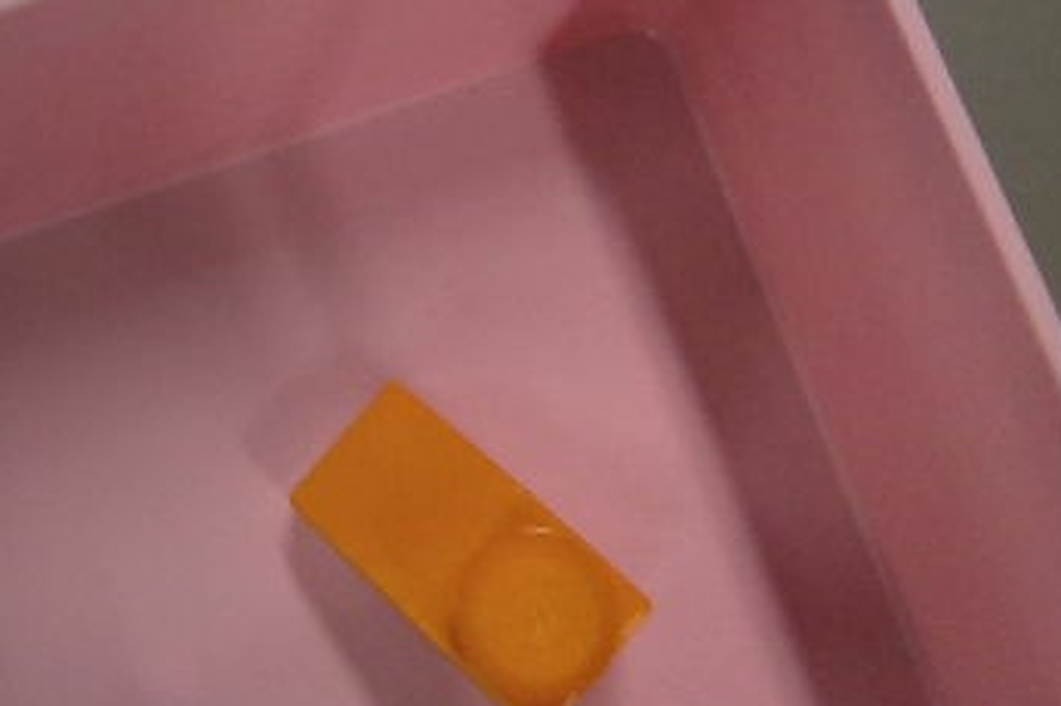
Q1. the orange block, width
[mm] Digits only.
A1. 31

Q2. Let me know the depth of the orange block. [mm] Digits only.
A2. 233

